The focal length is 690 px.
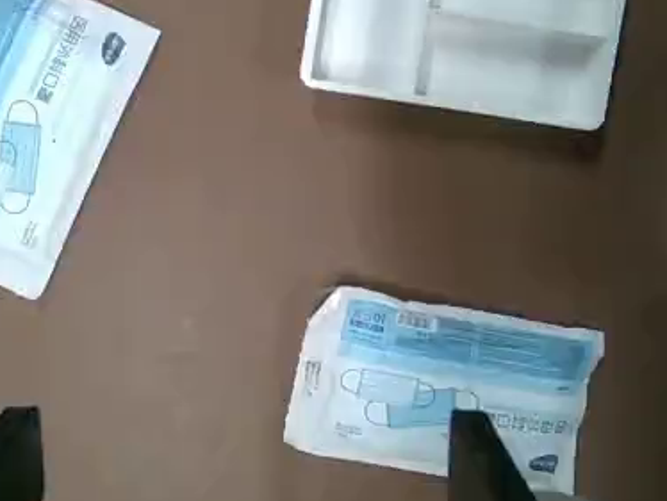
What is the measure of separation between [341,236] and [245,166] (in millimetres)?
97

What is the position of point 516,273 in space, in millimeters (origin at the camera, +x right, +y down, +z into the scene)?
(149, 18, 583)

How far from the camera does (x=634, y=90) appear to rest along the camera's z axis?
567mm

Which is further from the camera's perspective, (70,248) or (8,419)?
(70,248)

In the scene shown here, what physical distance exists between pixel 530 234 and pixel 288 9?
27.0 centimetres

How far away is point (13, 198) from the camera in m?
0.55

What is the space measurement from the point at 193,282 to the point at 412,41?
265 mm

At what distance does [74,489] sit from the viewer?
1.943ft

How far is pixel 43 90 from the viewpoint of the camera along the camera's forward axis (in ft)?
1.75

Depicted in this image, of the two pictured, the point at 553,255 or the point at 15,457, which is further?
the point at 553,255

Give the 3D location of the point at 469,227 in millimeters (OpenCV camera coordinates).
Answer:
(111, -20, 576)

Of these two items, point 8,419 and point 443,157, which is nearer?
point 8,419

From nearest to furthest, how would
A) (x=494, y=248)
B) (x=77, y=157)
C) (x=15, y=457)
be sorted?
(x=15, y=457) → (x=77, y=157) → (x=494, y=248)

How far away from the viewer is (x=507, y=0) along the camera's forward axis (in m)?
0.55

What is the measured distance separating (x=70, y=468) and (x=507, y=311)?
39.1cm

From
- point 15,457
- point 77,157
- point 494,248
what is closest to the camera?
point 15,457

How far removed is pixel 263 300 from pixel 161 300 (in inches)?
3.33

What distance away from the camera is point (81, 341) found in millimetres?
574

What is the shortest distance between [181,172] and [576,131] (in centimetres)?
32.4

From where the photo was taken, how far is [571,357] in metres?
0.59

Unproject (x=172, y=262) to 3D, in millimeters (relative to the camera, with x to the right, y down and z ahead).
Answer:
(-134, 10, 568)

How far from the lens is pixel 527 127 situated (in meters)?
0.57

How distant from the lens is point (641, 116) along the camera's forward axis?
571mm
